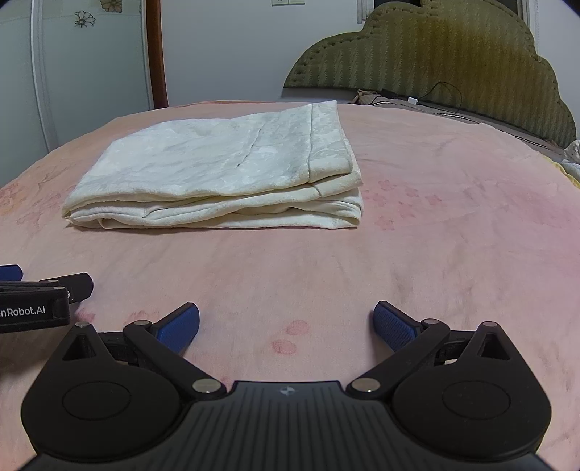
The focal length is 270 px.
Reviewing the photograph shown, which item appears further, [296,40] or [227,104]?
[296,40]

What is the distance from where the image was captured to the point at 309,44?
3.799 feet

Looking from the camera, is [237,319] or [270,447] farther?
[237,319]

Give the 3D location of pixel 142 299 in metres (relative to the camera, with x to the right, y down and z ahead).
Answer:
(-0.094, 0.034, 0.150)

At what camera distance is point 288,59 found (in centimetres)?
122.6

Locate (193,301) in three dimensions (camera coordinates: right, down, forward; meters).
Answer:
(-0.059, 0.033, 0.152)

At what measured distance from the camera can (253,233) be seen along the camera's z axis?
0.20 m

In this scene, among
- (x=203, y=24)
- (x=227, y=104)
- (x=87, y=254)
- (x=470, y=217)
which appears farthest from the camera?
(x=203, y=24)

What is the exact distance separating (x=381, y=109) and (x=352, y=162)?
1.803 feet

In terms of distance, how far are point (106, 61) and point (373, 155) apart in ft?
4.65

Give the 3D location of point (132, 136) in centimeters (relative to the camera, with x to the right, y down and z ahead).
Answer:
(-20.0, -13.9, 28.0)

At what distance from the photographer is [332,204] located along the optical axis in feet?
0.68

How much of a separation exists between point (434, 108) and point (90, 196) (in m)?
1.50

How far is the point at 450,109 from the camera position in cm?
118.2

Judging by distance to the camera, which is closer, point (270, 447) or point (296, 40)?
point (270, 447)

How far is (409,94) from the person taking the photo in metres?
1.20

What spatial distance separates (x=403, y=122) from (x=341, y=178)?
0.45m

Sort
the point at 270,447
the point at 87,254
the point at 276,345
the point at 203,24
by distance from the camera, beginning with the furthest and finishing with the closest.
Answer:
1. the point at 203,24
2. the point at 87,254
3. the point at 276,345
4. the point at 270,447

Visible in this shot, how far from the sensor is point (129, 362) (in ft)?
0.25

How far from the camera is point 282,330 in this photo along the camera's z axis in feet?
0.46

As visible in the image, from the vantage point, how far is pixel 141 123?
1.770 ft

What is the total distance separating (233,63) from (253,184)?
1496 millimetres

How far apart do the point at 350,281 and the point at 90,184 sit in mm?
234
